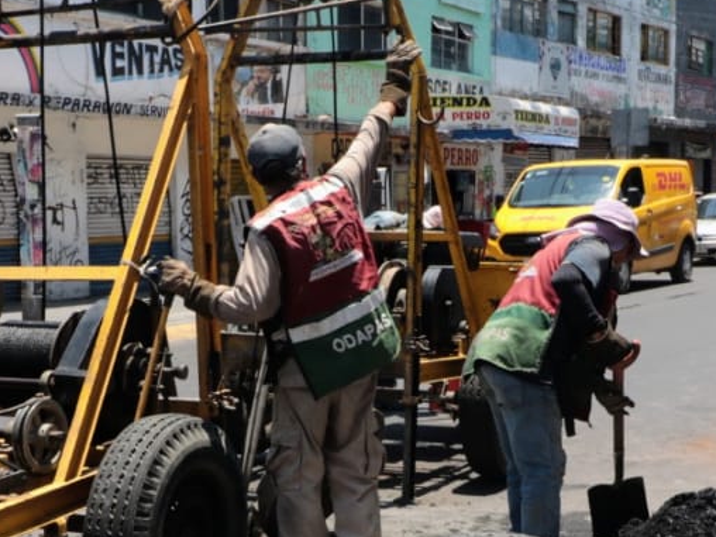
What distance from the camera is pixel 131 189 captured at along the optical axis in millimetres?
23751

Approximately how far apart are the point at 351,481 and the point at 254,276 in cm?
96

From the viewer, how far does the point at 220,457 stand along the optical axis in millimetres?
5572

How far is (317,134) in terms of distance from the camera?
27939mm

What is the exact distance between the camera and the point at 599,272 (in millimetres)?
6362

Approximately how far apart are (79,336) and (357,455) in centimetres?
118

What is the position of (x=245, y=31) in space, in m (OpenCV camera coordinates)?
(-0.54, -1.12, 7.37)

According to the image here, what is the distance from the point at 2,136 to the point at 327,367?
8.32 m

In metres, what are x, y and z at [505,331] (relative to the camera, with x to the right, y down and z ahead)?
(0.60, 0.26, 6.27)

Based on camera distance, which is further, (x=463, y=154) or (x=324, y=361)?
(x=463, y=154)

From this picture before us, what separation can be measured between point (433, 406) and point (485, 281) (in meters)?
0.90

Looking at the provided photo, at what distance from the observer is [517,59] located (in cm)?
3649

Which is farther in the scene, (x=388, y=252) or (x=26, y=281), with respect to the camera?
(x=388, y=252)

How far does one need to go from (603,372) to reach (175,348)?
10526 millimetres

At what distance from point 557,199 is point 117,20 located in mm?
6757

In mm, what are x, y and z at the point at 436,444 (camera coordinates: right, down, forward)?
(504, 1136, 9823)

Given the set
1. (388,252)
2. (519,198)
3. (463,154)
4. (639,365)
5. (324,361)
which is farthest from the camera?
(463,154)

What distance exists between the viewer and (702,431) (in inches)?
414

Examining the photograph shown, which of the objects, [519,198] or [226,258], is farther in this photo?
[519,198]

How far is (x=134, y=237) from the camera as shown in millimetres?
5590

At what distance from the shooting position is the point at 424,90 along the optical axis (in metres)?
7.98

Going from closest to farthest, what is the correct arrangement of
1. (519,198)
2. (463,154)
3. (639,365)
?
(639,365) < (519,198) < (463,154)

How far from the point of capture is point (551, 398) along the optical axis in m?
6.25
